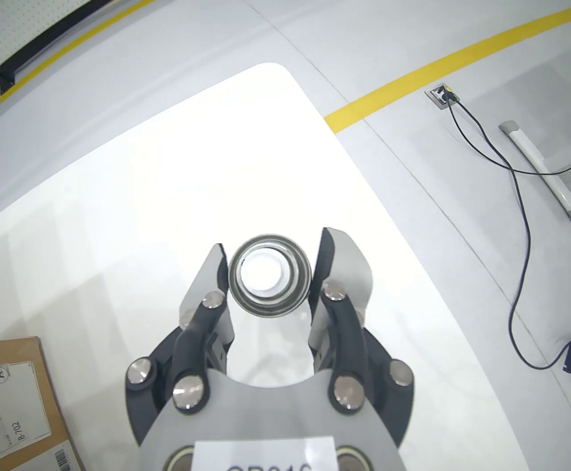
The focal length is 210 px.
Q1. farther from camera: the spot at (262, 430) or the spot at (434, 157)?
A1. The spot at (434, 157)

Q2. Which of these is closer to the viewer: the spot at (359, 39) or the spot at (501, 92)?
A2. The spot at (501, 92)

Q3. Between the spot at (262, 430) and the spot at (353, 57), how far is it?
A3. 137.0 centimetres

